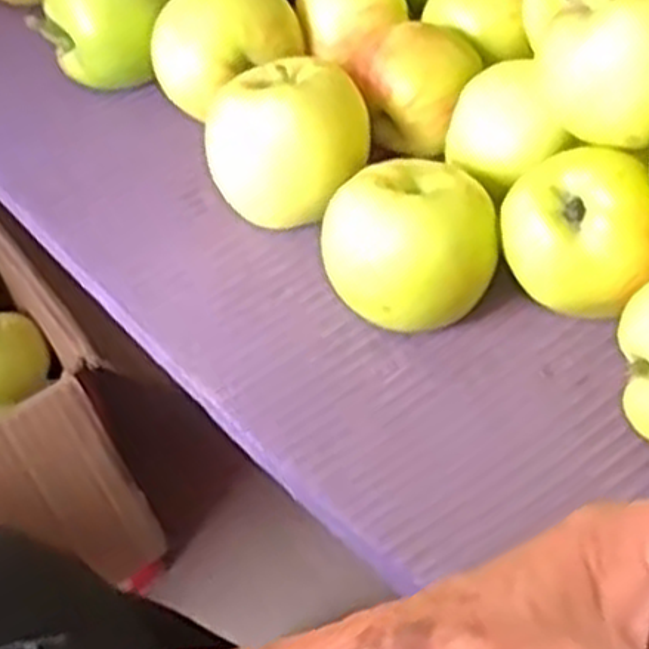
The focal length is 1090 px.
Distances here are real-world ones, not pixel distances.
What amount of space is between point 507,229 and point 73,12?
0.816 ft

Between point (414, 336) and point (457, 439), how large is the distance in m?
0.051

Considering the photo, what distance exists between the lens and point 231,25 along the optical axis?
19.19 inches

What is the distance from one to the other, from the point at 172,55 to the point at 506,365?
0.209m

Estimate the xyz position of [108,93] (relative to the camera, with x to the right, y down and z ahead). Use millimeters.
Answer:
(-104, -110, 532)

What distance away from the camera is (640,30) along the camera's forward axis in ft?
1.195

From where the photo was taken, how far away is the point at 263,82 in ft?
1.483

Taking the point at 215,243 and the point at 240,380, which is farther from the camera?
the point at 215,243

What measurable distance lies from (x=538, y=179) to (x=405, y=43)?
0.328ft

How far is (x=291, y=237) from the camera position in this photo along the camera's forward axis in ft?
1.545

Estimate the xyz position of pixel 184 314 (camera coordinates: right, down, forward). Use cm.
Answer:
(-5.7, -0.4, 44.3)

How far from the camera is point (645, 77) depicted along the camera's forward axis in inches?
14.57

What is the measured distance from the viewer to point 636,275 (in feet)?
1.268

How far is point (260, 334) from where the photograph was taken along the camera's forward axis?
433 mm

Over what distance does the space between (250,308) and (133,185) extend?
92 millimetres

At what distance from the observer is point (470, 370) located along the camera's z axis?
41.4 cm

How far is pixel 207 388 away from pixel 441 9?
0.219 m

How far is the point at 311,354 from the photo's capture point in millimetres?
426

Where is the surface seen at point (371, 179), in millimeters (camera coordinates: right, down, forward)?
(18, -54, 407)

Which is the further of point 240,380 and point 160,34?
point 160,34
